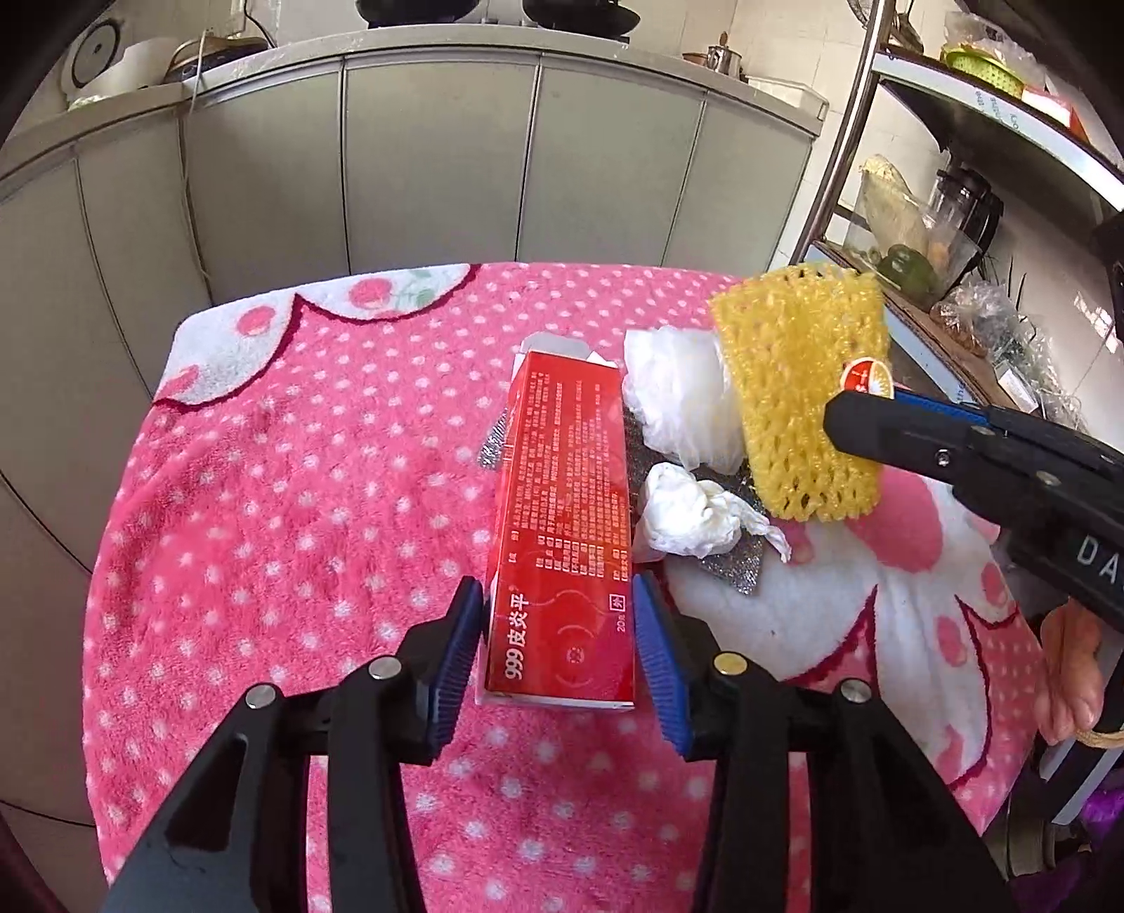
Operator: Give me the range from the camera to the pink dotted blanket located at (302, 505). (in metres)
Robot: 0.16m or so.
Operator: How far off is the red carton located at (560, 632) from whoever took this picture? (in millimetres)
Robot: The camera is 109mm from the red carton located at (560, 632).
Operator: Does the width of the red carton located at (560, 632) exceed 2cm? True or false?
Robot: True.
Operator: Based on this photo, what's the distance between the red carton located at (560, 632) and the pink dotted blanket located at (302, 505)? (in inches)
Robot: I get 5in.
